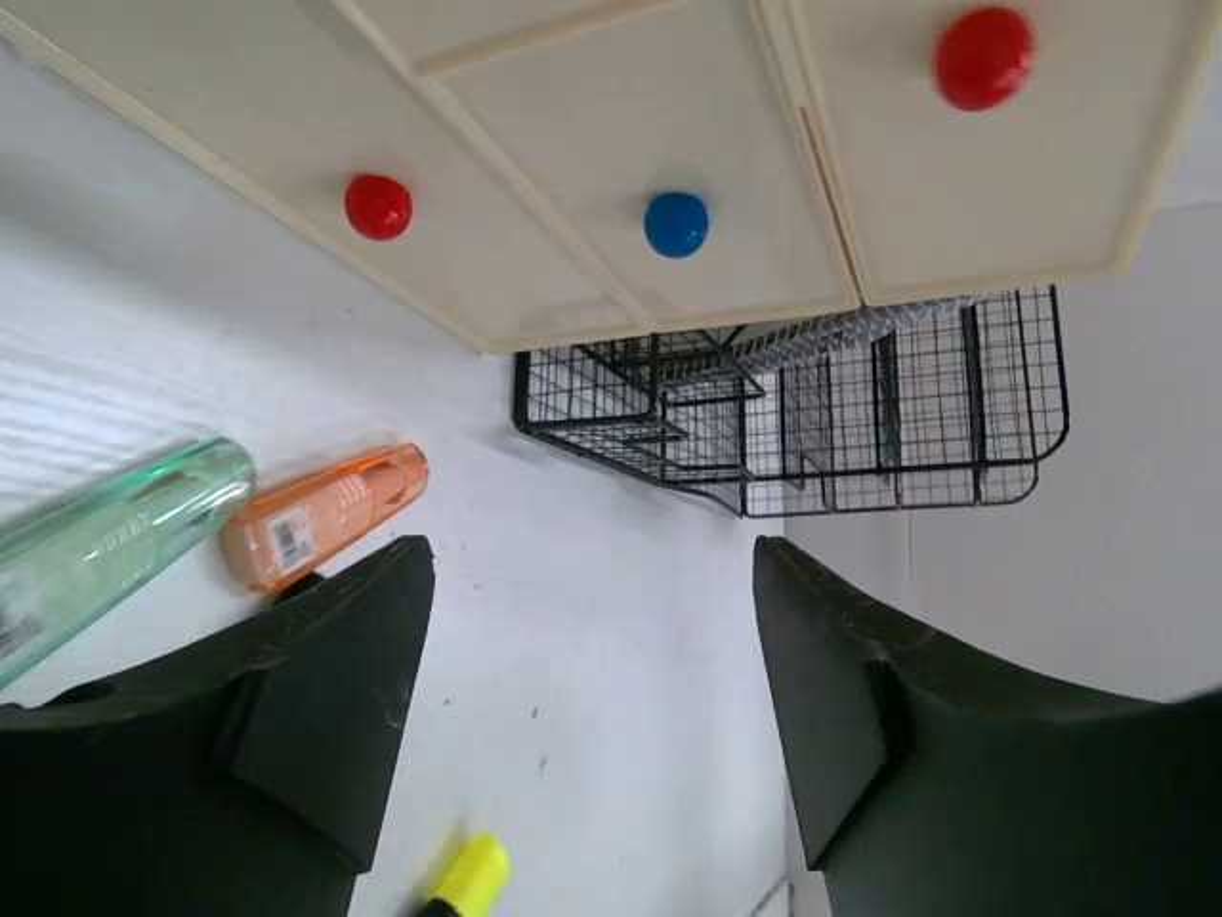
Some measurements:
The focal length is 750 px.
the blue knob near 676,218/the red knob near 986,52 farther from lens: blue knob
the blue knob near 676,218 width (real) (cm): 1.9
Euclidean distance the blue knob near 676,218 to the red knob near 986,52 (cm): 8.7
